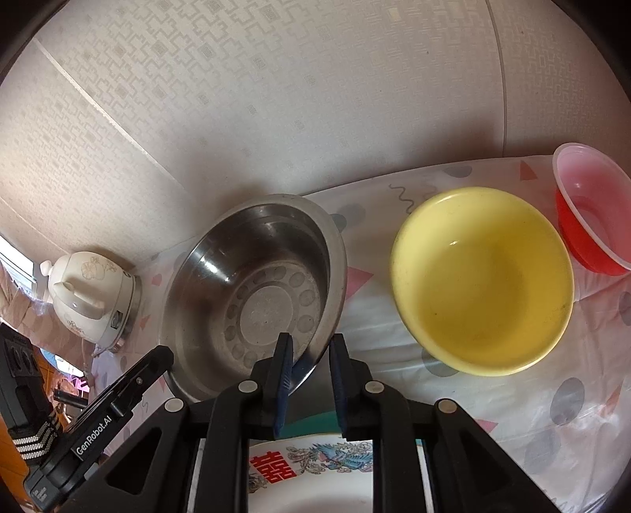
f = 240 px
What's the distance from my viewpoint to pixel (349, 138) (cm)? Roughly is fine.
Answer: 22 centimetres
What's the difference between how far pixel (422, 352) is and how far pixel (353, 477) is from the camera (cm)? Roughly is fine.
Answer: 5 centimetres
Find the distance between pixel (280, 283) and the camera. [cm] Roughly is fine.
Answer: 19 centimetres
What's the range from the camera to pixel (403, 362) (cm)? Roughly is fine.
Answer: 14 centimetres
Give the 3D distance separating pixel (403, 362) and pixel (280, 283). [cm] Roughly is fine.
Answer: 11 centimetres
Estimate how far pixel (130, 395) lies from pixel (353, 477) in the physical scene. [cm] Roughly is fine.
Answer: 13 centimetres
Guess how far pixel (130, 395) is from the lens. [cm] Roughly is fine.
Answer: 10 centimetres
Estimate the distance from the camera to pixel (114, 302). [cm] Roughly is fine.
Answer: 29 centimetres
